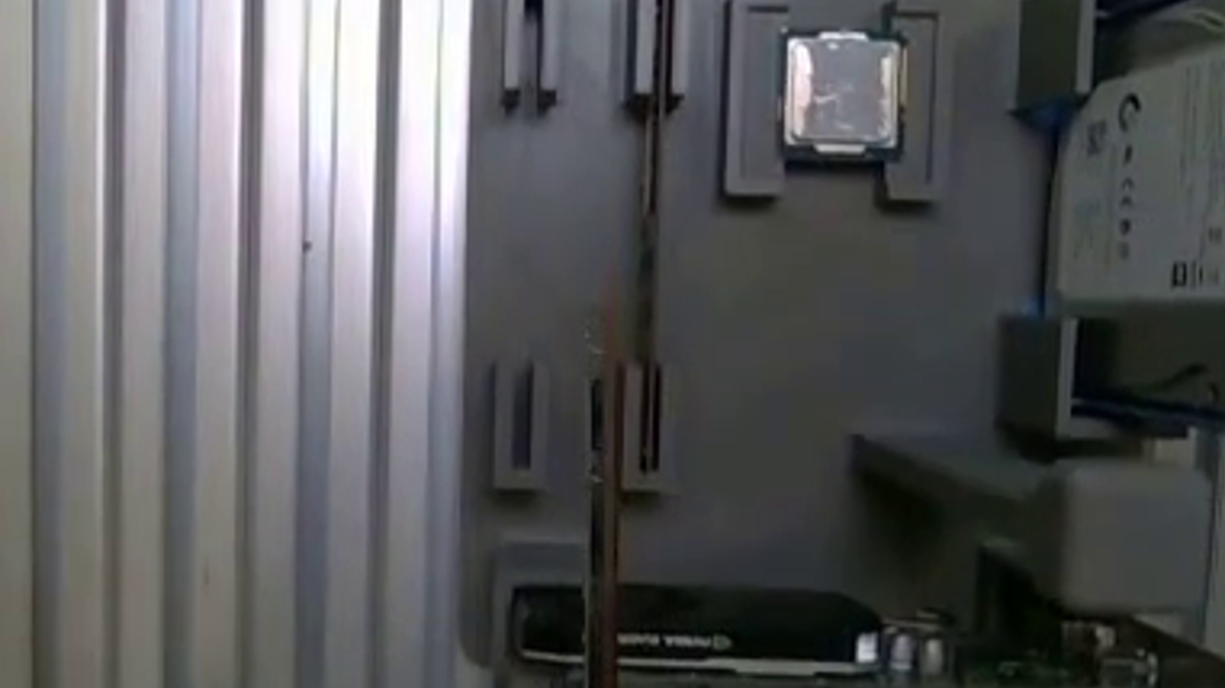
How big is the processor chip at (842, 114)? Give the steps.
Actual span ~ 3.5 cm
Edge pixels: (842, 33), (842, 159)
Span in pixels = 159 - 33 = 126 px
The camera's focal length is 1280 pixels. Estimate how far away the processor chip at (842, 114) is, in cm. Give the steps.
Depth = focal length * actual span / span in pixels = 1280 * 3.5 / 126 = 35.6 cm
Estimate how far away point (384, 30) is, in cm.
37.1
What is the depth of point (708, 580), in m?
0.379
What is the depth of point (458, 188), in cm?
37.5
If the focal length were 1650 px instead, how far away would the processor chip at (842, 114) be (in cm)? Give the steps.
Depth = focal length * actual span / span in pixels = 1650 * 3.5 / 126 = 45.8 cm
